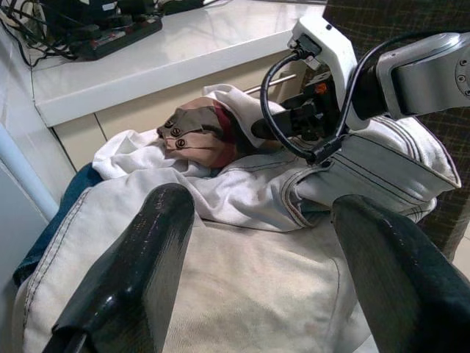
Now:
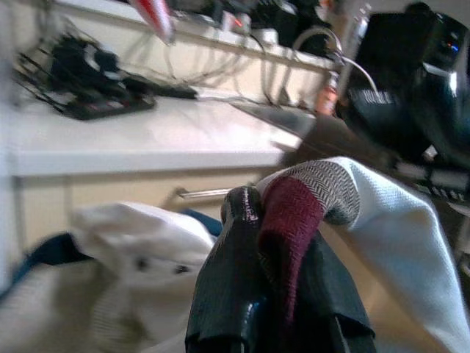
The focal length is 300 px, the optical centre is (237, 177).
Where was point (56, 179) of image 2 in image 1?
[86, 121]
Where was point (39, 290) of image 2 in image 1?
[80, 209]
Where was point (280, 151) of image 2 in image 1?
hidden
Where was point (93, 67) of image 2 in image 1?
[89, 3]
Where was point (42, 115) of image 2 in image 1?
[55, 67]
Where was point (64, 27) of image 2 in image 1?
out of view
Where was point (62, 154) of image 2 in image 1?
[80, 94]
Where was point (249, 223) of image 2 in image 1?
on the gripper
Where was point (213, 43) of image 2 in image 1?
out of view
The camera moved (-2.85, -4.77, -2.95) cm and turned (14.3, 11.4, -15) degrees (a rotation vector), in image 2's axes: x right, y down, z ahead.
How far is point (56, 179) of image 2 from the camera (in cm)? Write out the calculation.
Match in image 1: (86, 121)
Lens distortion: small
With the camera's turn undone = (86, 121) rotated by (-14.3, -11.4, 15) degrees = (22, 145)
Shift in x = 22 - 56 = -34 px
Pixels from centre = 22 - 237 = -215 px
Depth = (focal length * move right - pixels from centre * move ahead) / shift = (300 * (-2.85) - (-215) * (-2.95)) / (-34) = (-855 - 634.25) / (-34) = -1489.25 / (-34) = 43.8 cm
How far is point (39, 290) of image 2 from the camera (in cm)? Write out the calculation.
Match in image 1: (80, 209)
Lens distortion: small
With the camera's turn undone = (80, 209) rotated by (-14.3, -11.4, 15) degrees = (-30, 238)
Shift in x = -30 - 39 = -69 px
Pixels from centre = -30 - 237 = -267 px
Depth = (focal length * move right - pixels from centre * move ahead) / shift = (300 * (-2.85) - (-267) * (-2.95)) / (-69) = (-855 - 787.65) / (-69) = -1642.65 / (-69) = 23.8 cm
